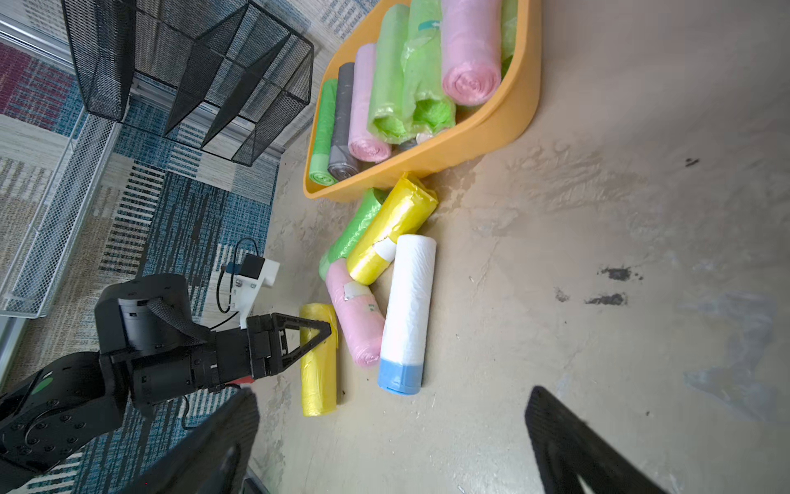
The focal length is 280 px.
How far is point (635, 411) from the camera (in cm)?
17.0
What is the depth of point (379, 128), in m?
0.301
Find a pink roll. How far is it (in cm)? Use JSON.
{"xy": [470, 23], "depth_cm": 21.7}
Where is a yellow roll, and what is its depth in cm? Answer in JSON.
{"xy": [410, 204], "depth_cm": 30.0}
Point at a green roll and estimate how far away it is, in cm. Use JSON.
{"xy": [374, 196], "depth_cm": 36.1}
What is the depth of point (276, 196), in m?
0.777
